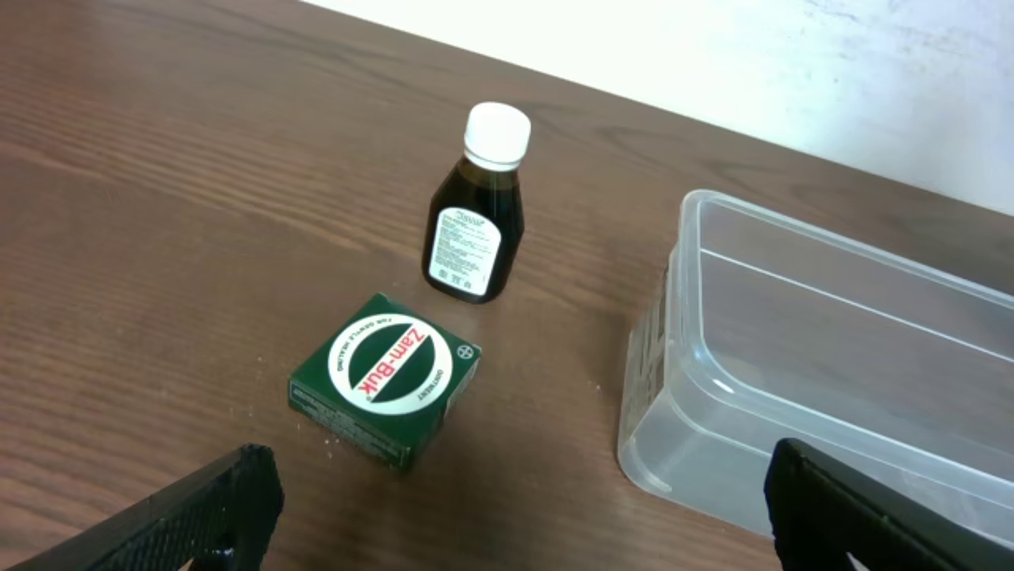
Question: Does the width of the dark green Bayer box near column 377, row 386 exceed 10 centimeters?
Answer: Nope

